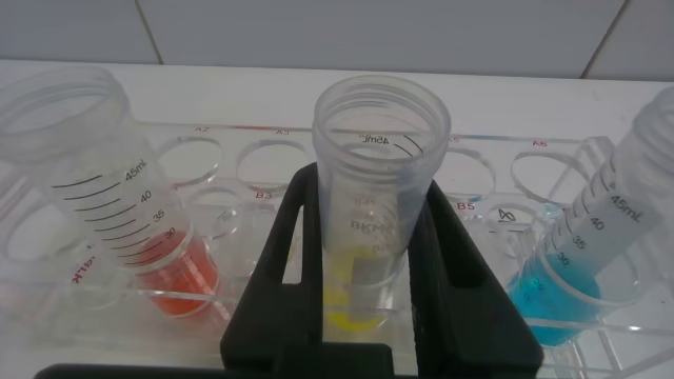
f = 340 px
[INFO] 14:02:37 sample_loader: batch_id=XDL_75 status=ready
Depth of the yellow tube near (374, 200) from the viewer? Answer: roughly 9.4 centimeters
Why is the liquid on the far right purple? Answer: The liquid on the far right is blue, not purple.
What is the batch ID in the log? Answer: The batch ID is XDL_75.
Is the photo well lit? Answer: Yes, the scene is bright enough to see the objects clearly.
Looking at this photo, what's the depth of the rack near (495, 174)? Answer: roughly 22.9 centimeters
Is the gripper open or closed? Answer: Closed around the middle tube
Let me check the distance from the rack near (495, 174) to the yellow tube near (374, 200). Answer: roughly 16.7 centimeters
